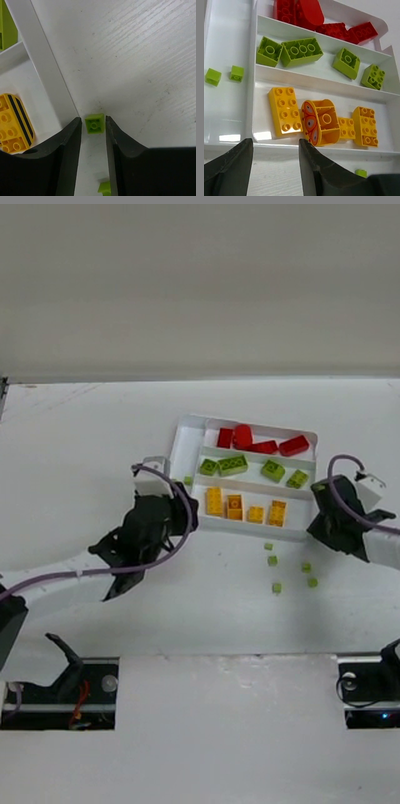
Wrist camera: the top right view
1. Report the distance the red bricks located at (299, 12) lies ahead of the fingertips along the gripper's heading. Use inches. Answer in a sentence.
The red bricks located at (299, 12) lies ahead of the gripper tips, along the gripper axis, by 9.5 in.
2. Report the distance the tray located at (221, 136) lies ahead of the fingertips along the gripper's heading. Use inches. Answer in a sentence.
The tray located at (221, 136) lies ahead of the gripper tips, along the gripper axis, by 2.1 in.
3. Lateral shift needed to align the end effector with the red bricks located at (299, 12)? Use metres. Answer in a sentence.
I need to move sideways to line up with the red bricks located at (299, 12), and the move is 0.029 m right.
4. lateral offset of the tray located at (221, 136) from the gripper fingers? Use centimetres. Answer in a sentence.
In the left-right direction, the tray located at (221, 136) is displaced from the claw by 7.2 cm left.
